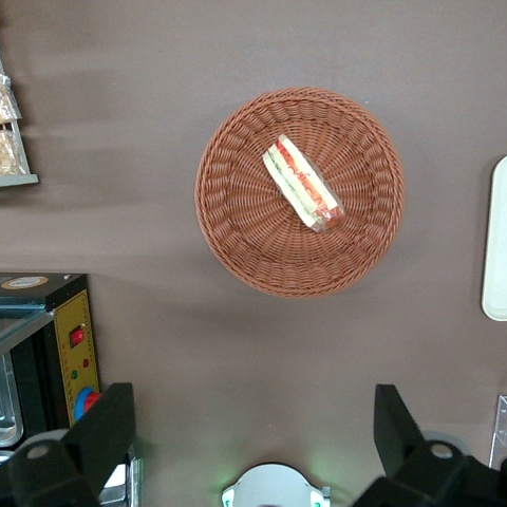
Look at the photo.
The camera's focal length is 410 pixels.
To bring the tool in line with the sandwich, nudge it right.
